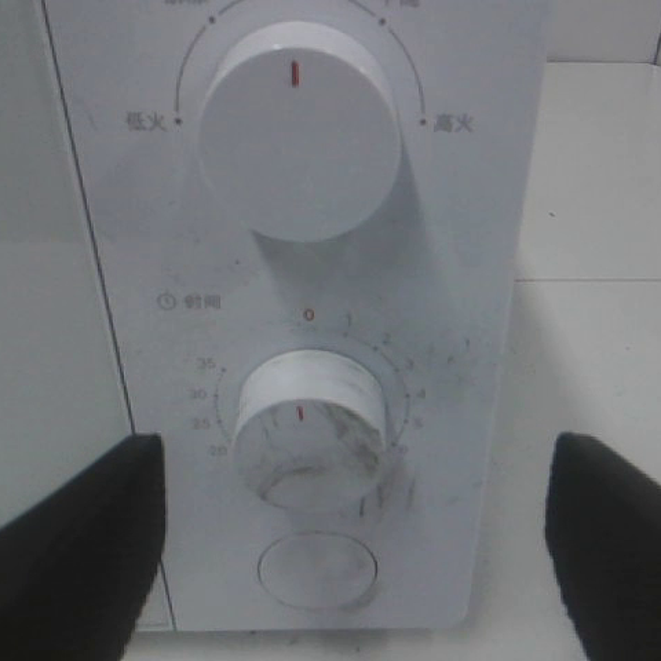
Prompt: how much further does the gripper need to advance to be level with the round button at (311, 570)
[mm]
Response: The round button at (311, 570): 65 millimeters.

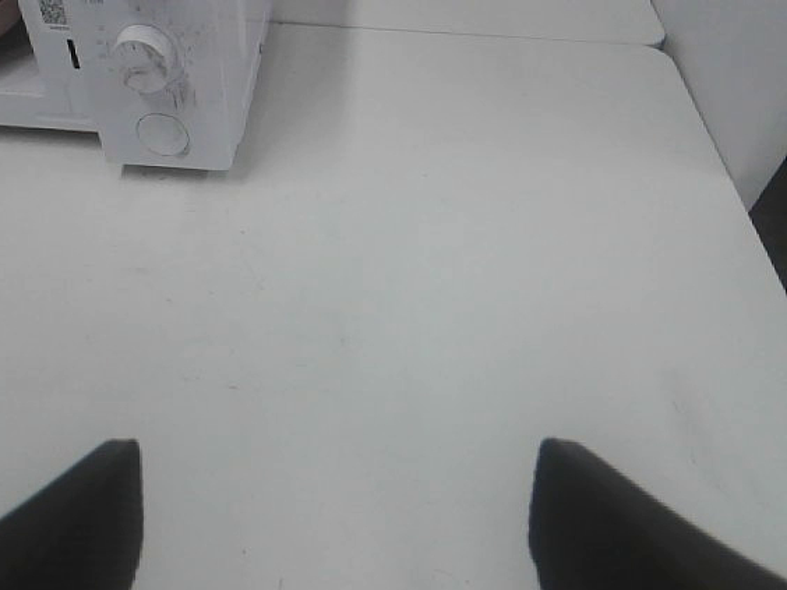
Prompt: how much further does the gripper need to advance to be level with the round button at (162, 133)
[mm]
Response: The round button at (162, 133): 407 millimeters.

